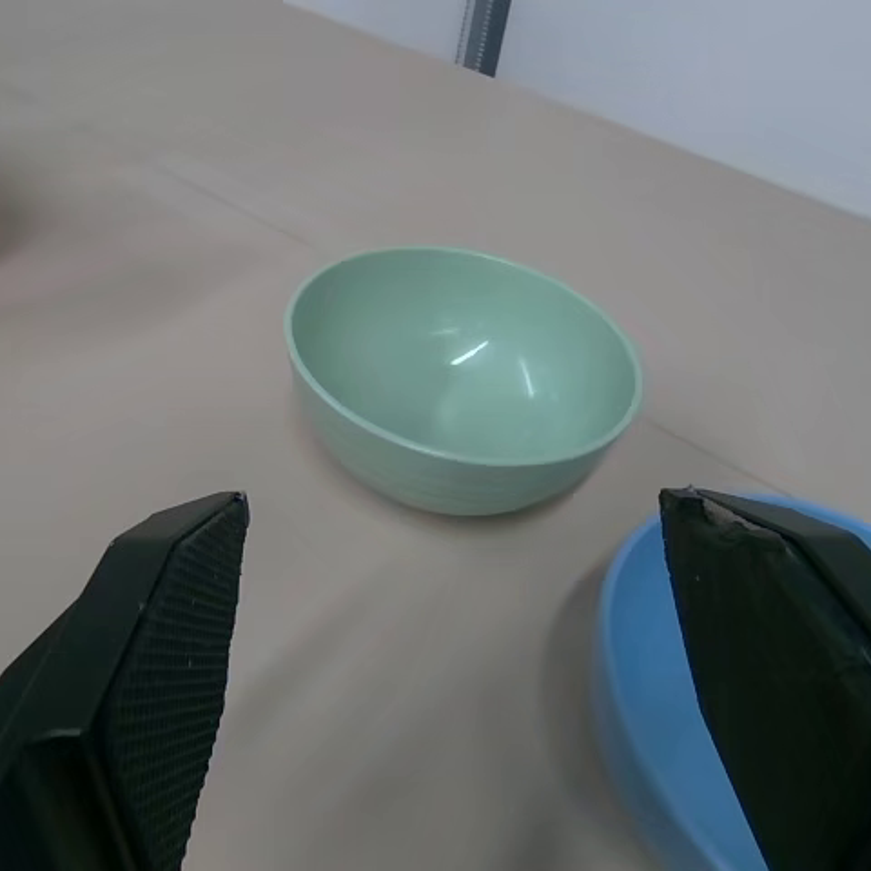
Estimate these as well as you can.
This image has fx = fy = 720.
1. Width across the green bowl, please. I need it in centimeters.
12.0
